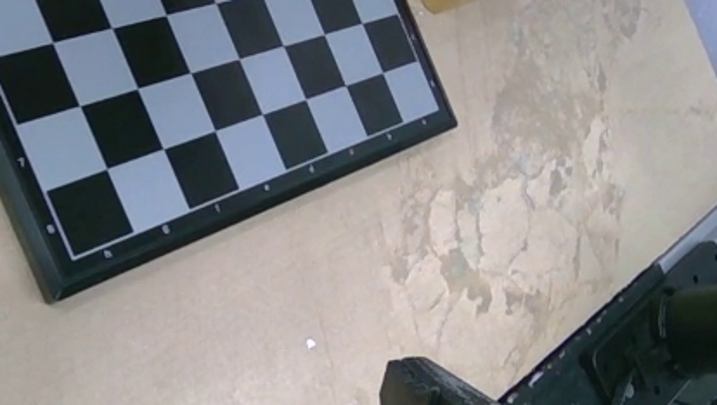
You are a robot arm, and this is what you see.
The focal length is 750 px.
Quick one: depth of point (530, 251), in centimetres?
Around 53.3 cm.
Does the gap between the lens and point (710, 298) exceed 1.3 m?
nope
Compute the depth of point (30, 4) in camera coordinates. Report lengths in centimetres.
Around 32.4 cm.
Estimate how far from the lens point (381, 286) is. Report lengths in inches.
That's 17.4 in.
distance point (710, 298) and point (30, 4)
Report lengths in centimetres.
~48.1 cm
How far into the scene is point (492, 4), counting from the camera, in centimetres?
It's 56.5 cm away.
